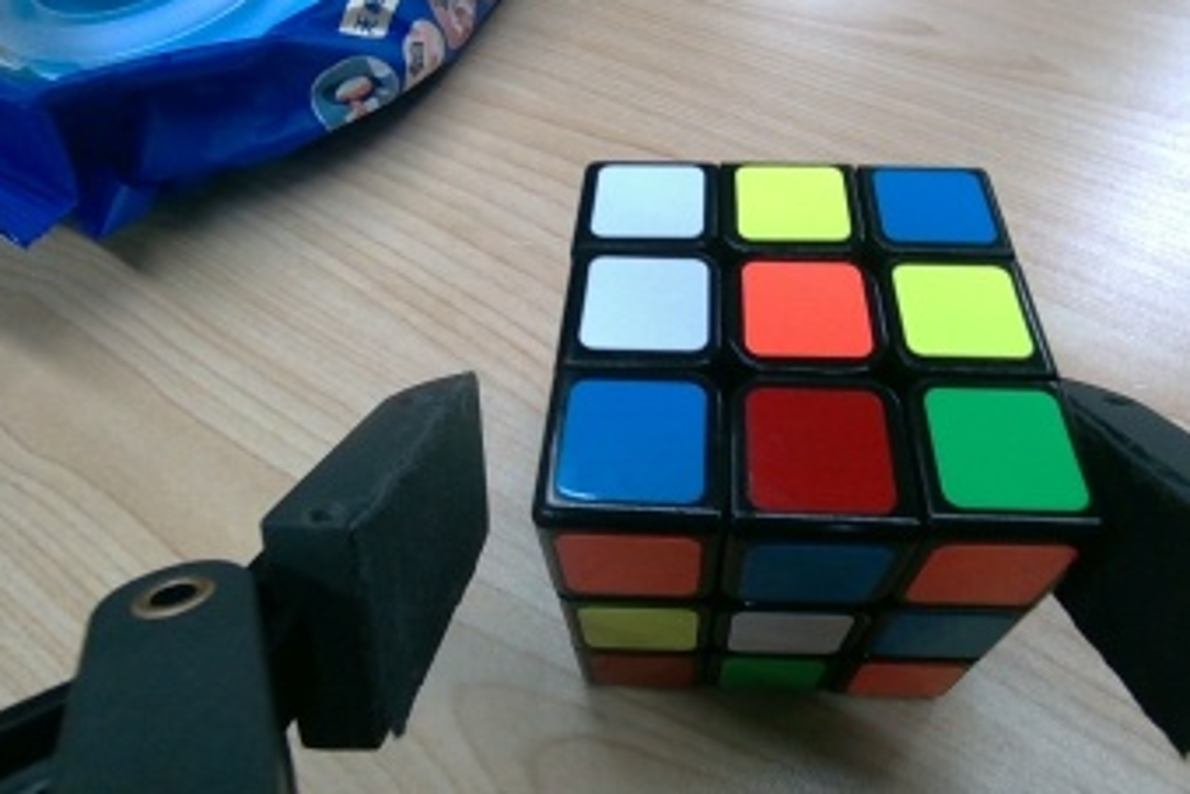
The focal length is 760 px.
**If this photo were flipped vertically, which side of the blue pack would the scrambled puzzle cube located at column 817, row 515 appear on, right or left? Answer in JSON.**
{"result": "right"}

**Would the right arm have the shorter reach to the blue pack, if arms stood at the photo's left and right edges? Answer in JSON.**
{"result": "no"}

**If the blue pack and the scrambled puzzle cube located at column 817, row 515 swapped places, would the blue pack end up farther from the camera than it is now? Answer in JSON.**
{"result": "no"}

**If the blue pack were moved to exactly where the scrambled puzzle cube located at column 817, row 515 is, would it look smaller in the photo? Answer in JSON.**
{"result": "no"}

